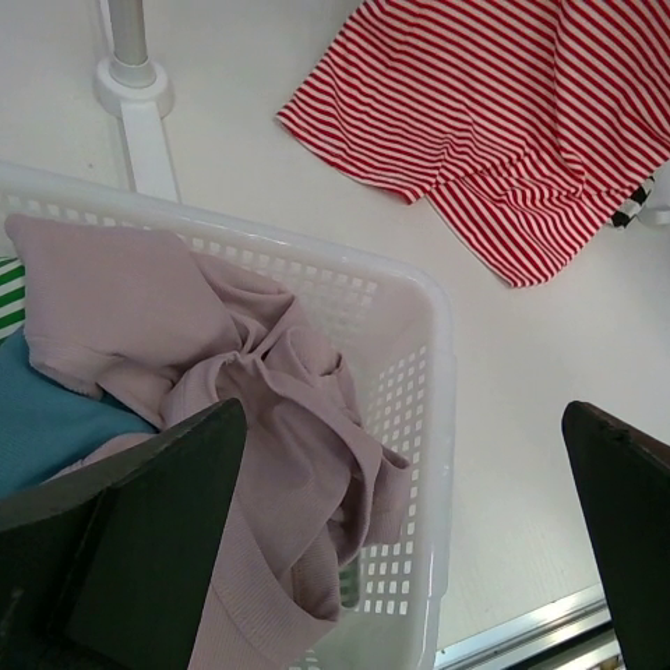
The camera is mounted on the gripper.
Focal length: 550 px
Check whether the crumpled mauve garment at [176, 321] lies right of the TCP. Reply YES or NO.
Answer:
NO
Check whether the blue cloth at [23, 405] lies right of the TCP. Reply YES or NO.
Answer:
NO
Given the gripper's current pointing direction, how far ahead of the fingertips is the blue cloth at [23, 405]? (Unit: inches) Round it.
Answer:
2
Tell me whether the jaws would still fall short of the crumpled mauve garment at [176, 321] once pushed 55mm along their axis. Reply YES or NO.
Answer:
YES
